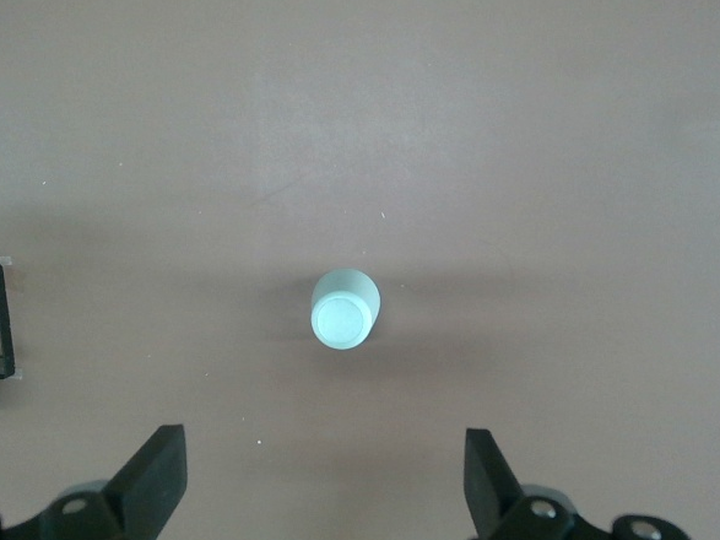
What's the distance to the mint cup seen at column 345, row 309 from the camera position? Roughly is fine.
about 44 centimetres
What depth does the camera see pixel column 80, row 345 at? Roughly is fine.
about 54 centimetres
Estimate how far pixel column 425, row 470 lies from pixel column 308, row 136 in the physical scene. Roughly is fine.
about 40 centimetres
